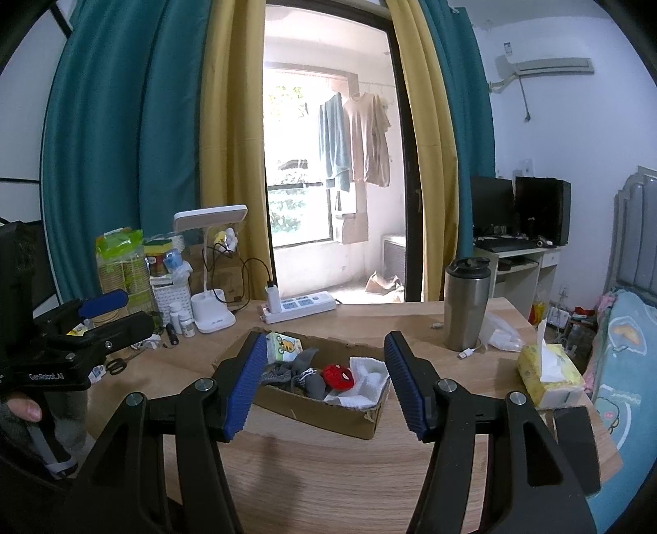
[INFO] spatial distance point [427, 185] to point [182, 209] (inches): 38
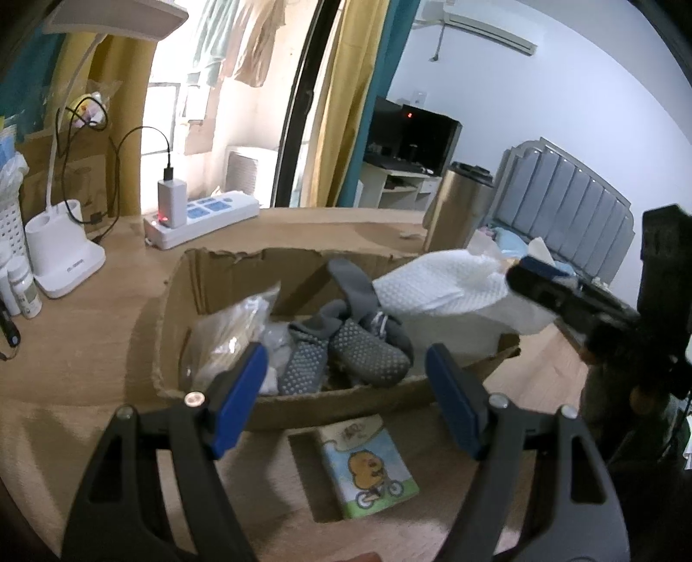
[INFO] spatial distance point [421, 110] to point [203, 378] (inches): 80
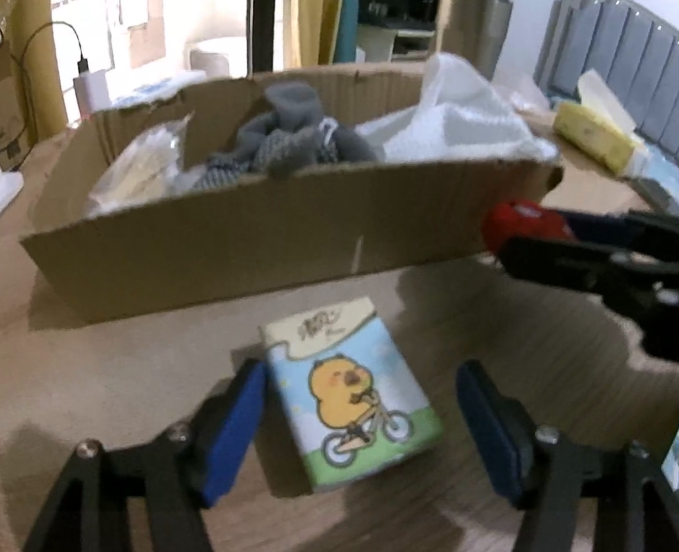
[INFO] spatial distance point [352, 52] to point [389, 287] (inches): 44
